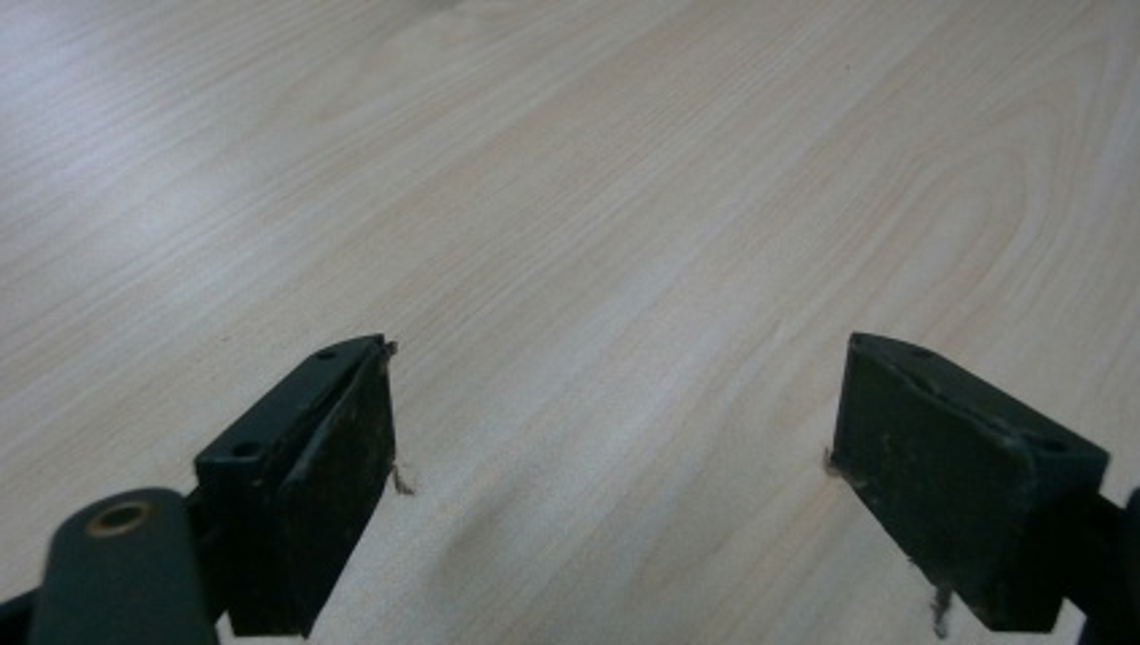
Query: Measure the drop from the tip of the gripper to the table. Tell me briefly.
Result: To bring its tips level with the table, the hand must descend 0.029 m.
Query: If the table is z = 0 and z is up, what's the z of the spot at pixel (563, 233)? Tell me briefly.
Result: Measured up from the table, the spot at pixel (563, 233) is at 0.000 m.
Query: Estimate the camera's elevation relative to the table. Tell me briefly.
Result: The camera is 0.129 m above the table.
